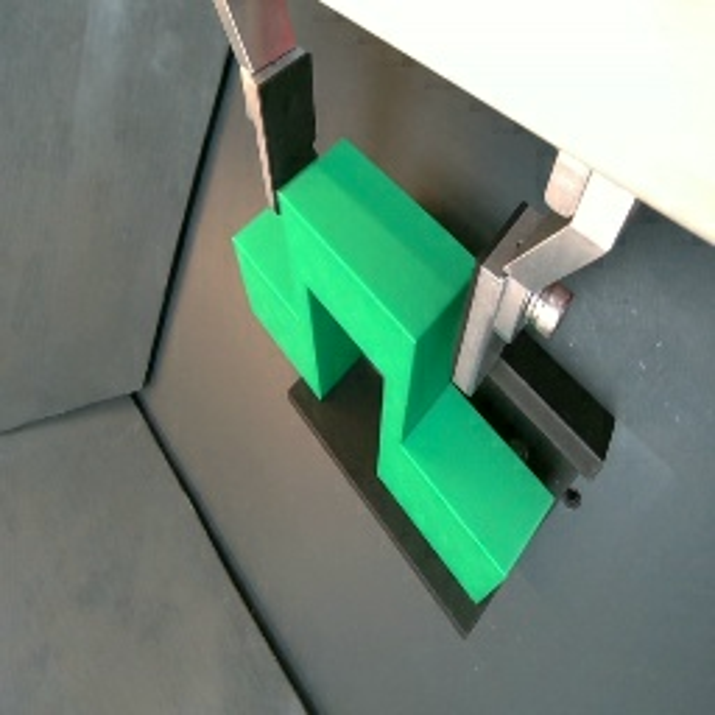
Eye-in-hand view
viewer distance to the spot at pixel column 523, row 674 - 0.207 m
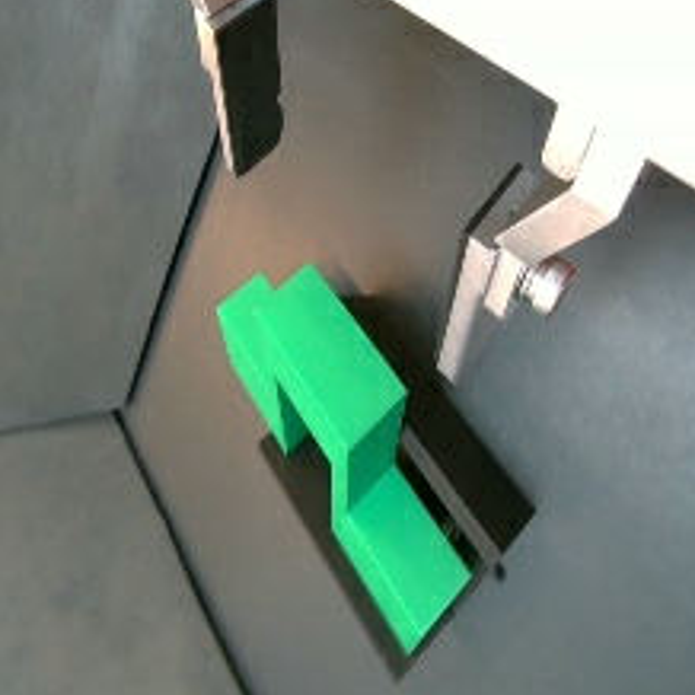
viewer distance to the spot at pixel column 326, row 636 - 0.316 m
